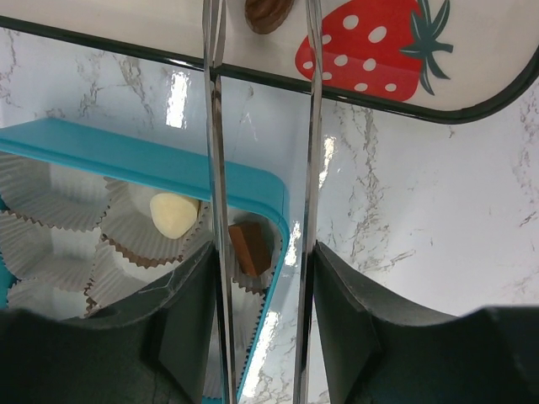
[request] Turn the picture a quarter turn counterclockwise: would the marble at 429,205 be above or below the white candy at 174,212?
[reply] above
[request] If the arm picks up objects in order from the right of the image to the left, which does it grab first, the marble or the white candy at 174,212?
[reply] the marble
